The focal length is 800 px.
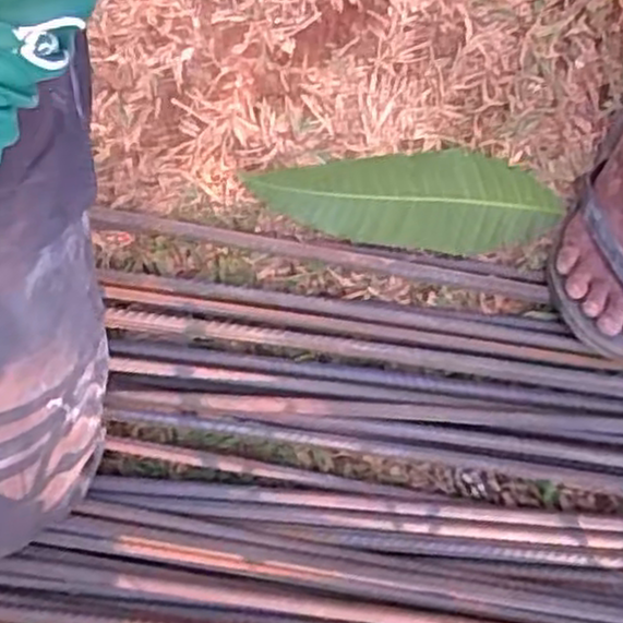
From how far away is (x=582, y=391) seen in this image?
732 mm

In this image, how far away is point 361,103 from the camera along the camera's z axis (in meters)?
0.755

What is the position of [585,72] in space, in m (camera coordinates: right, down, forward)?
(0.261, -0.232, 0.771)

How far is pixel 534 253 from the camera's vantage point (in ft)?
2.469

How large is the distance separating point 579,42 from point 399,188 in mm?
233

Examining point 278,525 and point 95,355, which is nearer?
point 95,355

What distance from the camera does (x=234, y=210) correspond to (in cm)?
74.2

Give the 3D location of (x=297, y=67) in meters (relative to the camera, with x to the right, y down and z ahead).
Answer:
(-0.015, -0.239, 0.759)

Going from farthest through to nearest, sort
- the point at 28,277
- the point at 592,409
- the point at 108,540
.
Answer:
1. the point at 592,409
2. the point at 108,540
3. the point at 28,277

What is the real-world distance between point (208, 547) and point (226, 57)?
0.442m

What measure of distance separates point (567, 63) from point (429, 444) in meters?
0.386

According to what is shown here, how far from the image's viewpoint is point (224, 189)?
2.448ft

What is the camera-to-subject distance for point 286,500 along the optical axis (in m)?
0.689

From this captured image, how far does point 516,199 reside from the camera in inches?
29.77

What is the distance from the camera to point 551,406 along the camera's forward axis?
73.4cm

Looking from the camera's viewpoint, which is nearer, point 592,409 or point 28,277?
point 28,277

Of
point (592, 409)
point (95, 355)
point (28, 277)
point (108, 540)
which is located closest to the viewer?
point (28, 277)

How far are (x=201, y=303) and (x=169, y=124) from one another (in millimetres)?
178

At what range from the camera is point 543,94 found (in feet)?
2.527

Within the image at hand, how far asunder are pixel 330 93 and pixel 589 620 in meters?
0.505

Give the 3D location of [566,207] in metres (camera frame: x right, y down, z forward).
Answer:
(0.236, -0.099, 0.758)

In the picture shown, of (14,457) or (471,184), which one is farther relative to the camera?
(471,184)

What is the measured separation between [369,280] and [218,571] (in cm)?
28.0
